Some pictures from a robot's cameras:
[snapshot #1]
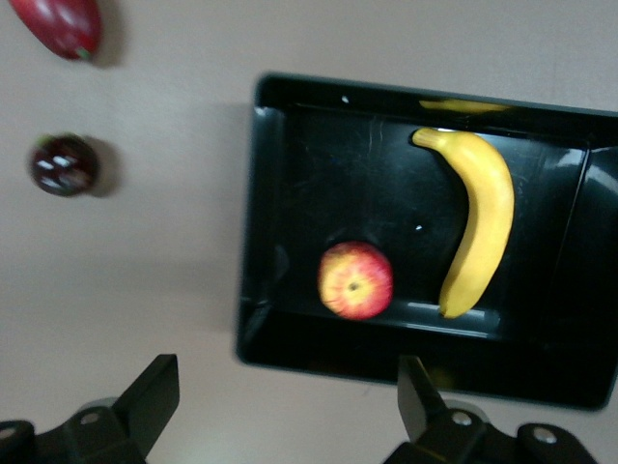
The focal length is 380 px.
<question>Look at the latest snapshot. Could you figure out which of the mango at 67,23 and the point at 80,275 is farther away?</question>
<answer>the point at 80,275</answer>
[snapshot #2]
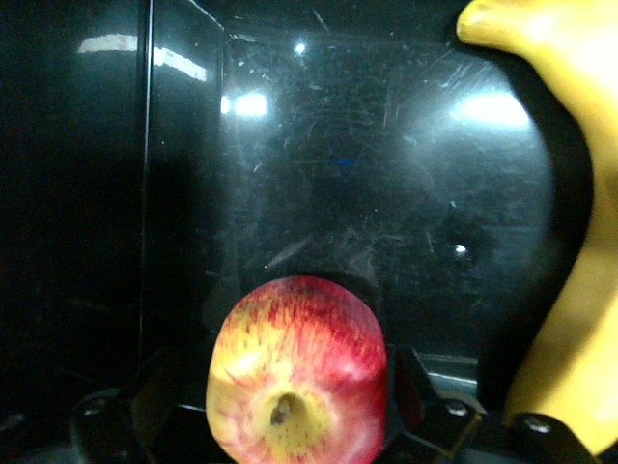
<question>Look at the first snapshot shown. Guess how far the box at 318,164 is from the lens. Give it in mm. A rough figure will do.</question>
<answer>~377 millimeters</answer>
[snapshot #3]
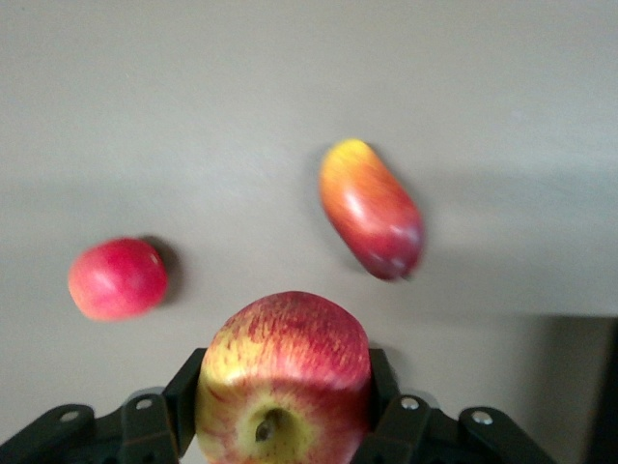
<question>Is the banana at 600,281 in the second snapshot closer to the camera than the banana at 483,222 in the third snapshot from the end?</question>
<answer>yes</answer>
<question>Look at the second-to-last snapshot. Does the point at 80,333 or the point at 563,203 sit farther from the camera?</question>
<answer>the point at 80,333</answer>
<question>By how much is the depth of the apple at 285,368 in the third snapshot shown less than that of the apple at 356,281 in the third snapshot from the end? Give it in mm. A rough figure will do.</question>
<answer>221 millimeters</answer>
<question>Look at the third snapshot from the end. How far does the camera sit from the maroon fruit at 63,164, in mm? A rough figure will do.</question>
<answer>~348 millimeters</answer>
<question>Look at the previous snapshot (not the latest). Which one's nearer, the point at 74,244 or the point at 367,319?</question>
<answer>the point at 367,319</answer>
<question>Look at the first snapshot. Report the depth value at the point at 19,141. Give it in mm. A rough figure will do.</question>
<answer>~396 millimeters</answer>
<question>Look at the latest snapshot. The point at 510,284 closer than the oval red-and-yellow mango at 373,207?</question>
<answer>no</answer>
